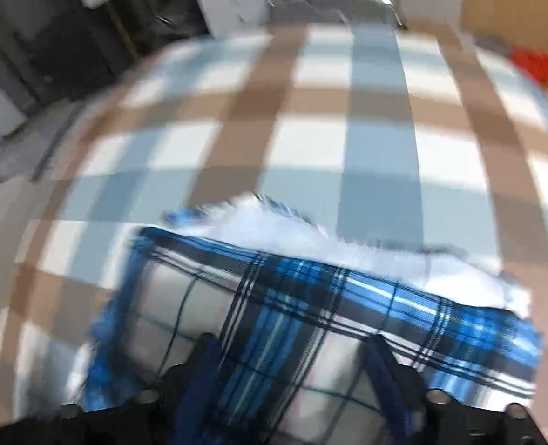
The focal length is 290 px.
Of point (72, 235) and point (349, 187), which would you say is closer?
point (349, 187)

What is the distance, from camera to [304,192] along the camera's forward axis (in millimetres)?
218

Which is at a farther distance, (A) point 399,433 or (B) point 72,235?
(B) point 72,235

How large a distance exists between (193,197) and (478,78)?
0.349 metres

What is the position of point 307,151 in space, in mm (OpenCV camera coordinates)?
(28, -60, 237)

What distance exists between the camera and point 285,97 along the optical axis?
0.276m

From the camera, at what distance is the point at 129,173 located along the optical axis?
10.91 inches

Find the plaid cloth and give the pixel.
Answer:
(331, 313)

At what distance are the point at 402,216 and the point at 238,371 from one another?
0.489ft

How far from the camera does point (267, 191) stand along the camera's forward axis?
0.742ft

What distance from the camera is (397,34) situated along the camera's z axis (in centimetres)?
31.9

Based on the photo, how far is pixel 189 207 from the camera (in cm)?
23.4

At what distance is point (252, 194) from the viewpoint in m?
0.226

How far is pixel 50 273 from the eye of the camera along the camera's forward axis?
0.248 m

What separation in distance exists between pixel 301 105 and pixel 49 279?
32.4cm

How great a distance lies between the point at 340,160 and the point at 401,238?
0.081m

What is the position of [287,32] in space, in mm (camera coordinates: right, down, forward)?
(15, -282, 357)

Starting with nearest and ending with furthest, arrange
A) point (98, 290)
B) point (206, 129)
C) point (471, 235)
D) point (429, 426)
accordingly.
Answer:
point (429, 426), point (471, 235), point (98, 290), point (206, 129)
